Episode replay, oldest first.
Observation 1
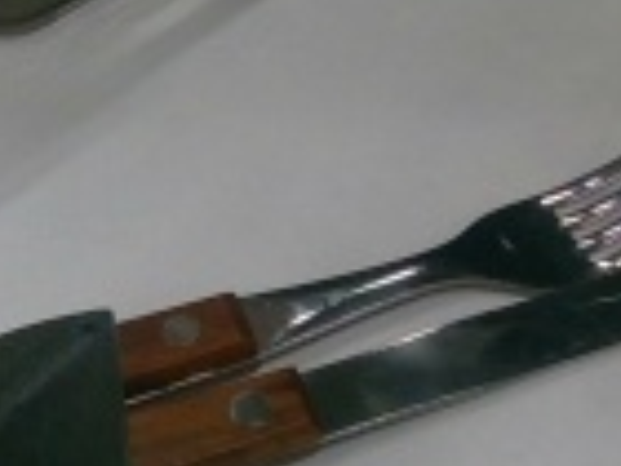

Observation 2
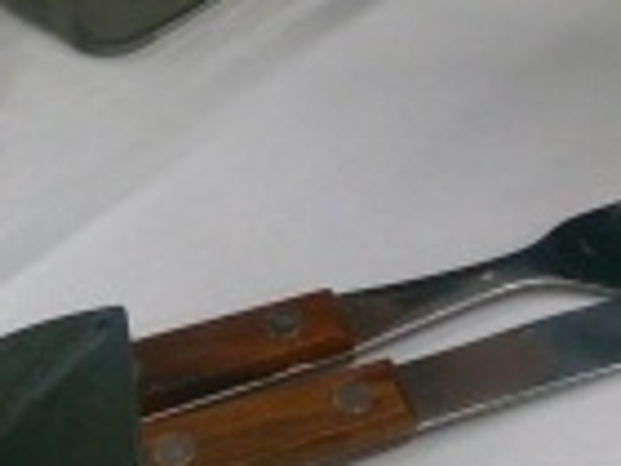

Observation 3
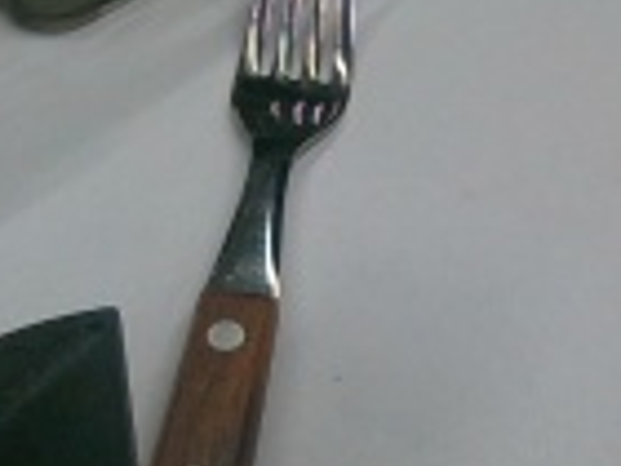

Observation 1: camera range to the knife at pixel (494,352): 16.4 cm.
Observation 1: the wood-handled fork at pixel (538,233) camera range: 18.3 cm.
